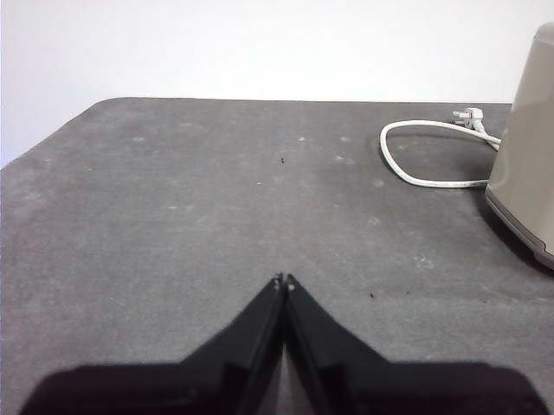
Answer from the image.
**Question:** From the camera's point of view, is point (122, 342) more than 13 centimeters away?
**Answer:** Yep

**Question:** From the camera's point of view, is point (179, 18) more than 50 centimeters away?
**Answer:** Yep

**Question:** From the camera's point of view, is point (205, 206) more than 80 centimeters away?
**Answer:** Nope

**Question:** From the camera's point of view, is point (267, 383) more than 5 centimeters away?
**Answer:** Yep

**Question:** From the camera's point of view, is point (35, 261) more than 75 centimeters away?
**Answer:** Nope

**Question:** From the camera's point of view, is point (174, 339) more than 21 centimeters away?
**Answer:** Yep

